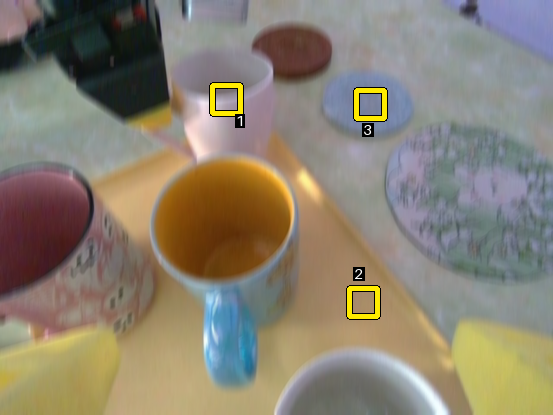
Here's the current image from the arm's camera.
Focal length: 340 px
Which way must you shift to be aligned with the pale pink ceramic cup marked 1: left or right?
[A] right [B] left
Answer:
B
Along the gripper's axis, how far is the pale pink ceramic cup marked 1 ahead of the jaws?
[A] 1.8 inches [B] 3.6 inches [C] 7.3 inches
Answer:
C
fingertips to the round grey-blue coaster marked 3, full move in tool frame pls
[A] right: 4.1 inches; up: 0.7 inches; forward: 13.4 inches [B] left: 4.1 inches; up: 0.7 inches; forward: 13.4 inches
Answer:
A
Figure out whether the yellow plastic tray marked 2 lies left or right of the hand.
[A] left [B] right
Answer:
B
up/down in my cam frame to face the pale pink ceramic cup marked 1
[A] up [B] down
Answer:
A
